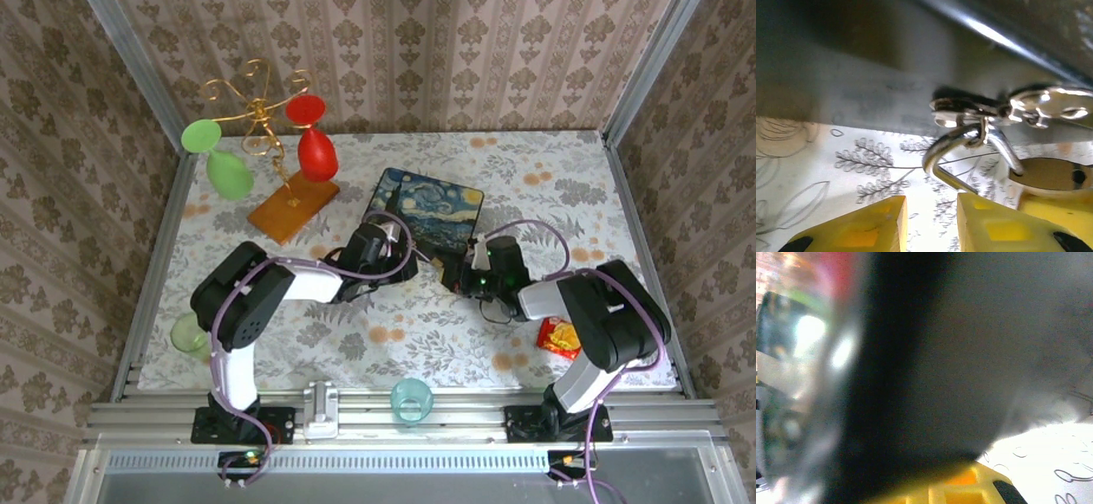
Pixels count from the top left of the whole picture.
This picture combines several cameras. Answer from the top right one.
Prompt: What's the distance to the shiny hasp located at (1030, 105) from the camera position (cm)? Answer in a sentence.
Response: I'd say 6.9 centimeters.

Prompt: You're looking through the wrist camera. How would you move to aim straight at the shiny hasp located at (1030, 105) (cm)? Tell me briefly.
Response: 2.6 centimeters right and 4.4 centimeters up in the gripper's frame.

